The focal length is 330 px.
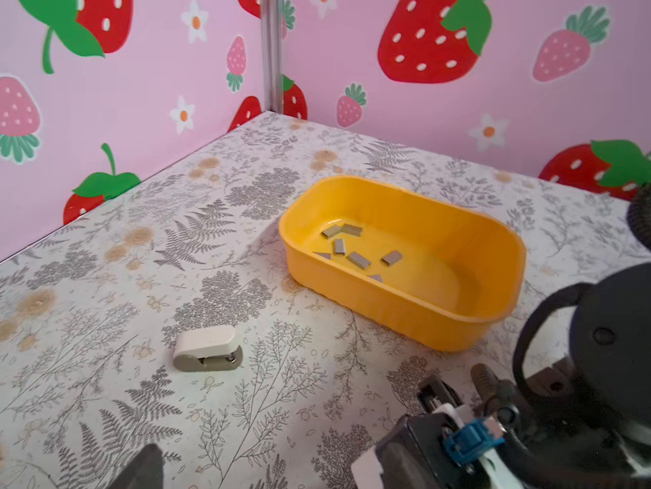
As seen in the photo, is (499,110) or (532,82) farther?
(499,110)

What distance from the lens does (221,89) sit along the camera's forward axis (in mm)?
692

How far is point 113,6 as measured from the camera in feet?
1.517

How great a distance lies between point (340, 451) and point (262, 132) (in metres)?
0.608

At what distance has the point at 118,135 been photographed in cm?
51.6

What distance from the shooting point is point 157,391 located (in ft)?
0.925

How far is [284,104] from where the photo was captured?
858 mm

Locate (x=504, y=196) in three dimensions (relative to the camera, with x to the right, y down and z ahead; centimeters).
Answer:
(27.2, -6.6, 56.7)

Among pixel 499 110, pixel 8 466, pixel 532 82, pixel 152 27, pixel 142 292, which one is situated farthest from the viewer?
pixel 499 110

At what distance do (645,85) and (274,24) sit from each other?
63.9 cm

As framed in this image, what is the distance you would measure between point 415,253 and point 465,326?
0.518 ft

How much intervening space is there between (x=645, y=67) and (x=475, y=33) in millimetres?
225

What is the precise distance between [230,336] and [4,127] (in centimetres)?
40.8

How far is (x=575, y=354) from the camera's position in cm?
13.8

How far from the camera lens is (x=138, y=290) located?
1.208ft

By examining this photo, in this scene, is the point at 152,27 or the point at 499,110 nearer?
the point at 152,27

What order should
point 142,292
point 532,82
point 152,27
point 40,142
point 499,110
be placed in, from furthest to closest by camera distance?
1. point 499,110
2. point 532,82
3. point 152,27
4. point 40,142
5. point 142,292

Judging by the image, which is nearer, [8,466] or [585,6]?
[8,466]

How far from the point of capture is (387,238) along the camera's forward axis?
466 millimetres

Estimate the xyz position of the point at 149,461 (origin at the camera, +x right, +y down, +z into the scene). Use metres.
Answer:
(-0.045, 0.053, 0.074)

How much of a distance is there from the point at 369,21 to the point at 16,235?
0.696 m

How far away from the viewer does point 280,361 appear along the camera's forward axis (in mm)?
319

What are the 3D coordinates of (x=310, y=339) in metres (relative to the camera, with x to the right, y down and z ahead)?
(-0.018, 0.095, 0.342)
